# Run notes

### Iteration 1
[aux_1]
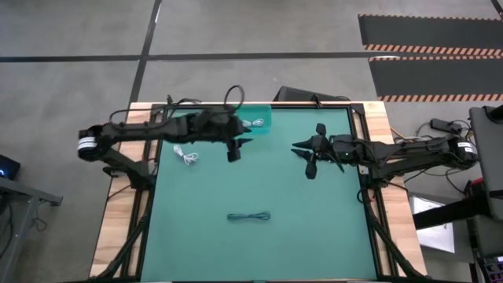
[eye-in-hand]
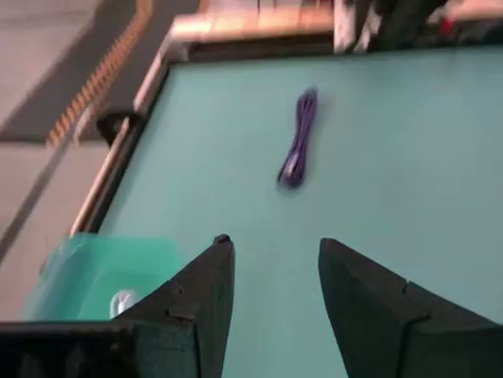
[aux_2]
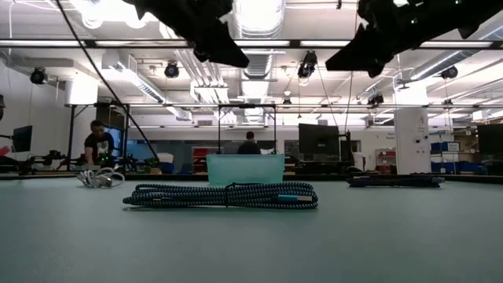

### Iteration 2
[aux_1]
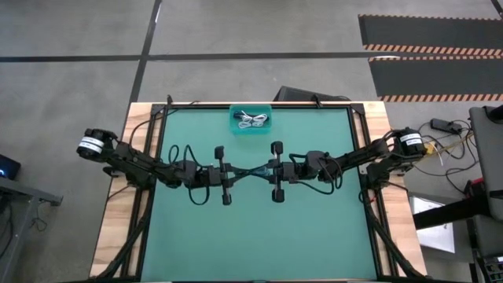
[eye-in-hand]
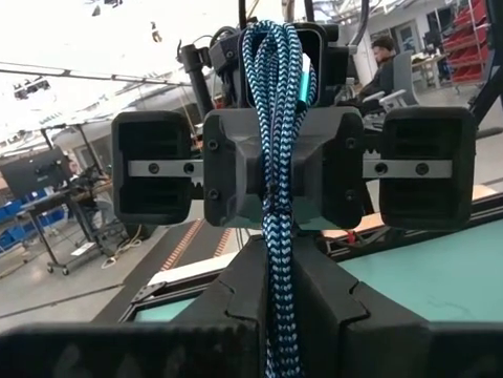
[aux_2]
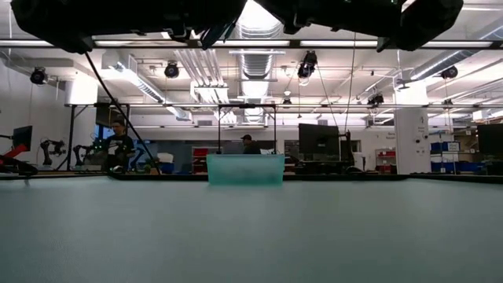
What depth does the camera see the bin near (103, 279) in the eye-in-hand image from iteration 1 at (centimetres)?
37.0
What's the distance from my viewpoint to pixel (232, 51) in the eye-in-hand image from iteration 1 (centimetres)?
57.8
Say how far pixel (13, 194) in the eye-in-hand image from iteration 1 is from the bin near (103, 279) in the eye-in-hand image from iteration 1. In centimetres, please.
164.0
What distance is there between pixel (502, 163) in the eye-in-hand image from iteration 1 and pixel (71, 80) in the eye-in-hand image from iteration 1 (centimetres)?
240.8
